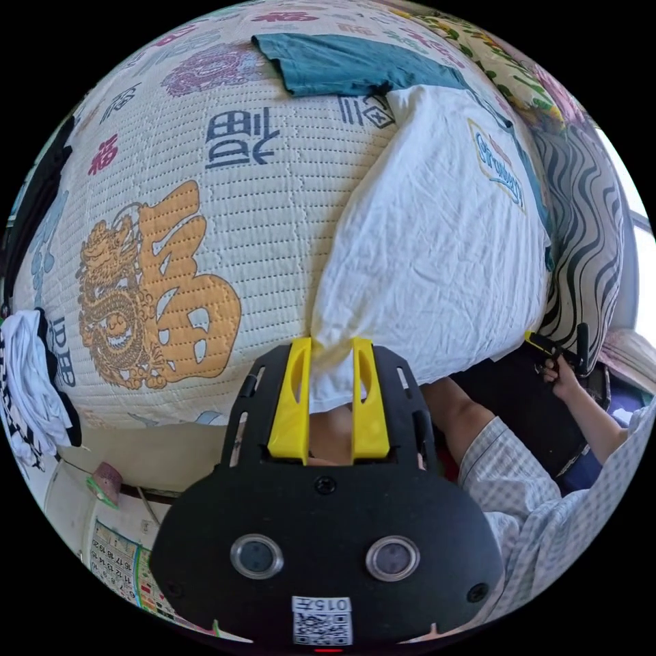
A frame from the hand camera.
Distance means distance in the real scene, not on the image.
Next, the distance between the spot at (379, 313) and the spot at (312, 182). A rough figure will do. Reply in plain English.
Straight-line distance, the spot at (379, 313) to the spot at (312, 182): 0.14 m.
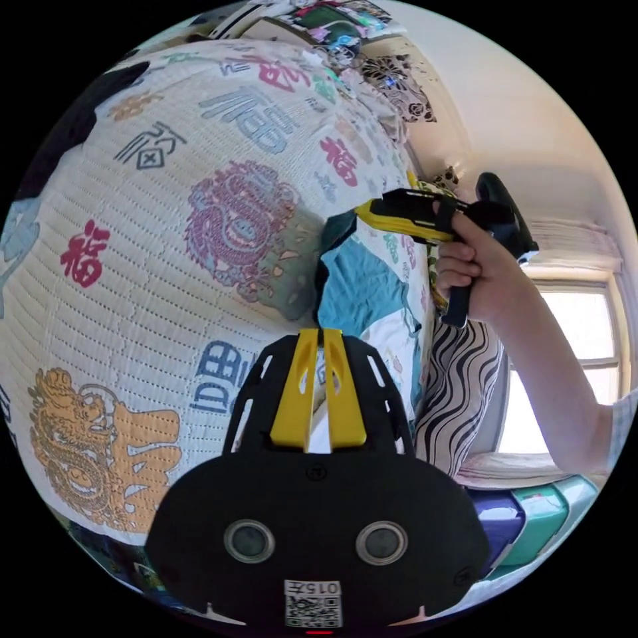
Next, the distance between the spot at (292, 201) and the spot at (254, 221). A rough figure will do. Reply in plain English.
Straight-line distance, the spot at (292, 201) to the spot at (254, 221): 0.08 m.
